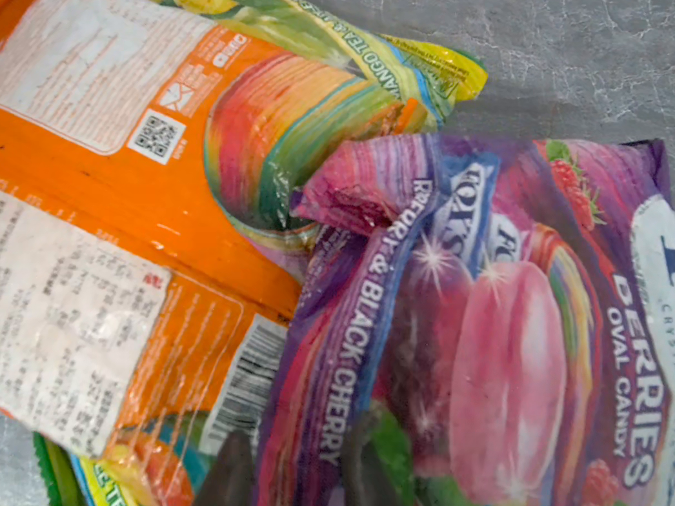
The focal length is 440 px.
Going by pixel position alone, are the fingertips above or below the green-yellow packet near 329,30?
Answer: Below
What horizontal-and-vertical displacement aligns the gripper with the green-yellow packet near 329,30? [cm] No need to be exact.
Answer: Right: 1cm and up: 7cm
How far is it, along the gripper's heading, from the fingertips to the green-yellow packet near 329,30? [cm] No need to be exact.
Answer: ~11cm
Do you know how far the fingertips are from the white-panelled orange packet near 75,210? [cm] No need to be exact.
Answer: ~8cm
